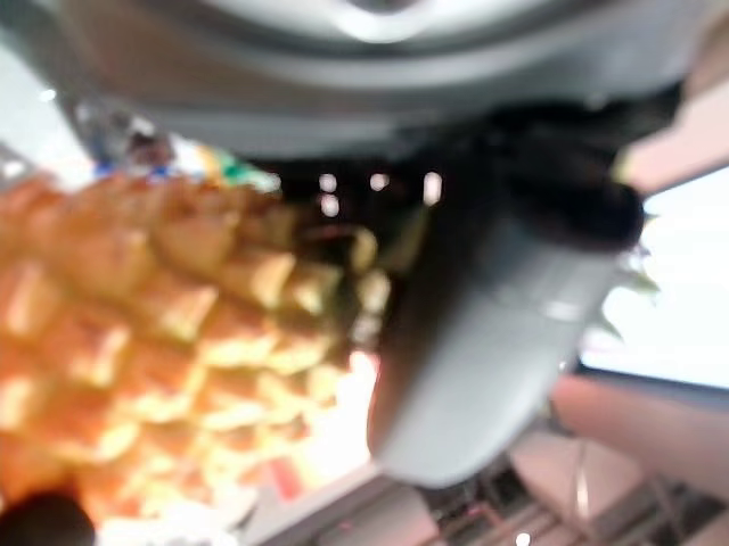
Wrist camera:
point (x=125, y=57) depth (from camera):
0.047 m
estimated depth of point (x=406, y=142):
0.063 m
straight-line distance point (x=406, y=142) to point (x=148, y=502):
0.098 m
sensor-to-point (x=92, y=449) distance:
0.067 m
